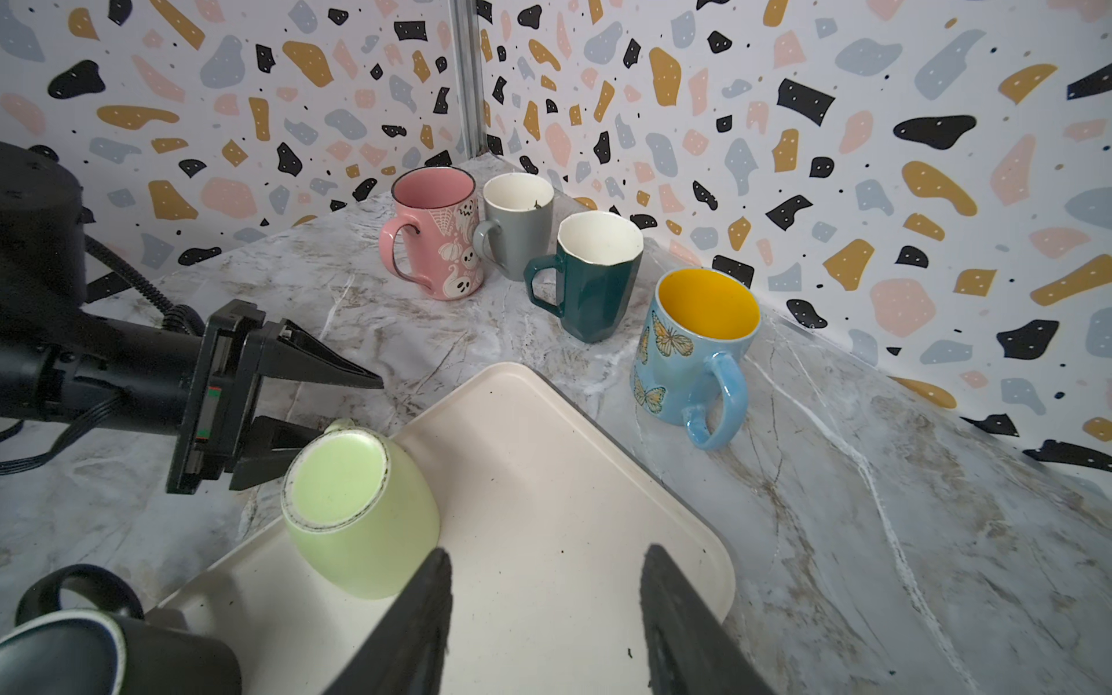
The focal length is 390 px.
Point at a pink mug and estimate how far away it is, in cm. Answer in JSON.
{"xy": [434, 191], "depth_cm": 43.6}
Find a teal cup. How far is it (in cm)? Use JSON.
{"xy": [600, 242], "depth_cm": 41.3}
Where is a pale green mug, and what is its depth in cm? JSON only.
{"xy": [361, 515], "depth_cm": 21.3}
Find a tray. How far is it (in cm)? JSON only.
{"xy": [553, 510], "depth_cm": 31.6}
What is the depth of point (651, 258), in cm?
54.4
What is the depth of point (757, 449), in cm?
36.1
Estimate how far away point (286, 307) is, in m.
0.46
